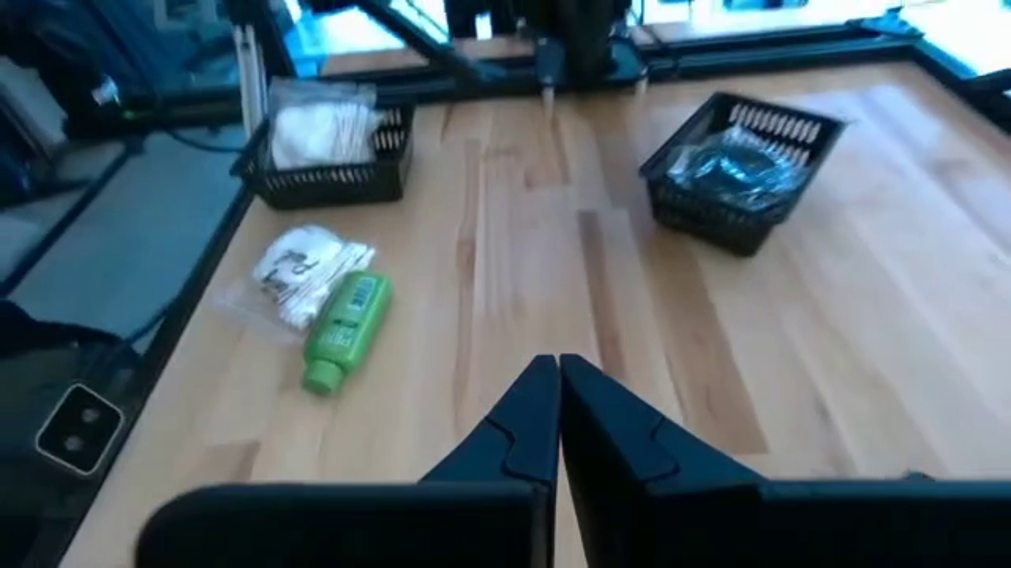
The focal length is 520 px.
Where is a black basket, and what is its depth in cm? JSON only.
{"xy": [801, 133], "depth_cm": 44.1}
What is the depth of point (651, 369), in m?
0.336
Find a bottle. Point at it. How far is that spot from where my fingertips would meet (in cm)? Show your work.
Where the fingertips would meet: at (567, 371), depth ≈ 10.9 cm
Bottle: at (338, 344), depth ≈ 34.2 cm
Forward = object depth - fingertip depth = 34.2 - 10.9 = 23.3 cm
Right of the fingertips ≈ -13.0 cm
Down from the fingertips ≈ 2.2 cm
Distance = sqrt(forward^2 + right^2 + down^2) = sqrt(23.3^2 + (-13.0)^2 + 2.2^2) = 26.8 cm
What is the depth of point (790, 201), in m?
0.358
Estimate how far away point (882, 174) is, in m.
0.451
